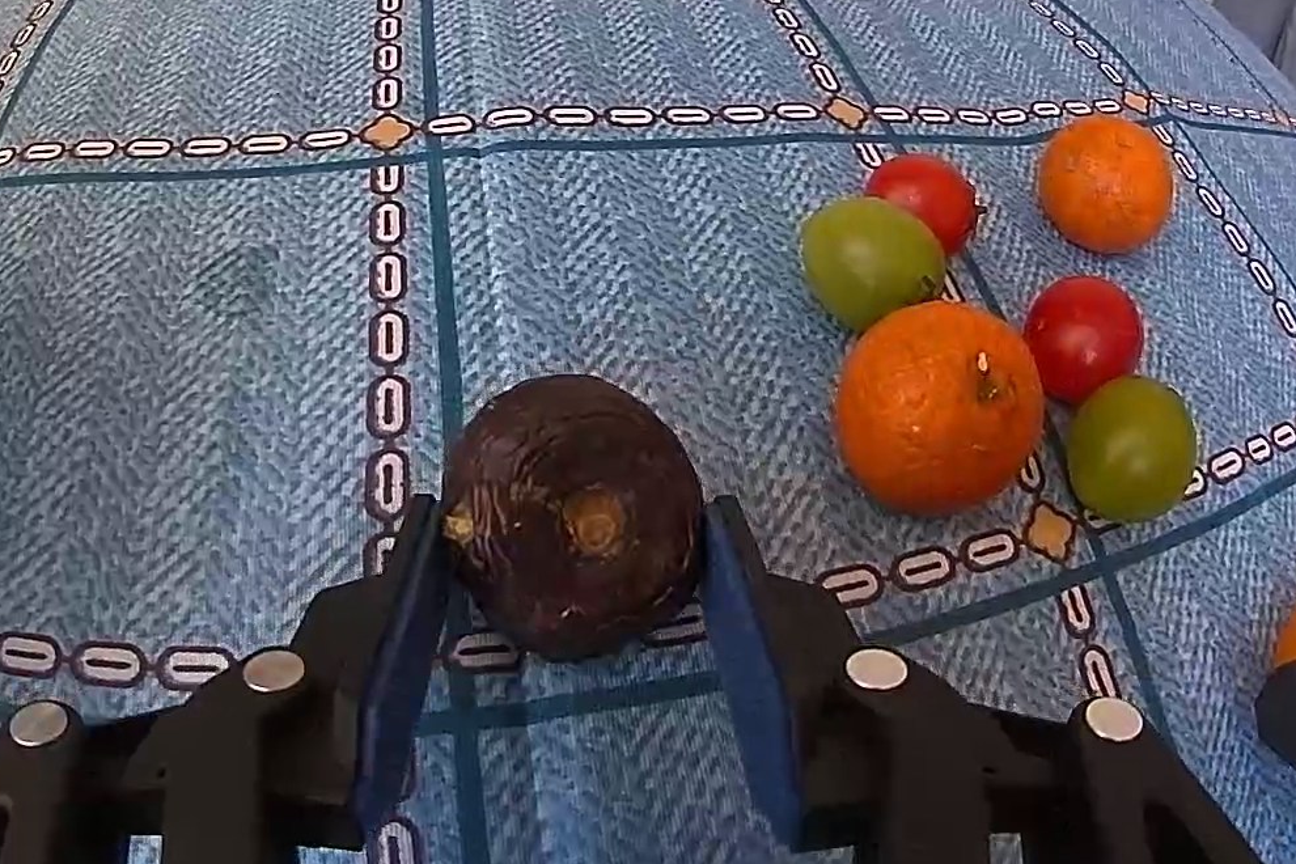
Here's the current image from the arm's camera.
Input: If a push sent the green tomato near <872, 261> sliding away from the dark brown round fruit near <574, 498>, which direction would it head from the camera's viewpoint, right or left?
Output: right
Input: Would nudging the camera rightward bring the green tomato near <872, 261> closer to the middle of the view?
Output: yes
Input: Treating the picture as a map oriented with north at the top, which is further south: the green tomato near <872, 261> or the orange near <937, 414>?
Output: the orange
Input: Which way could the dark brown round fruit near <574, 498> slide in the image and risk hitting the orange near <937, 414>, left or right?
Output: right
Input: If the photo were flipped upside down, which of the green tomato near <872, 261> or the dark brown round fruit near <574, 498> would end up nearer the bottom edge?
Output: the green tomato
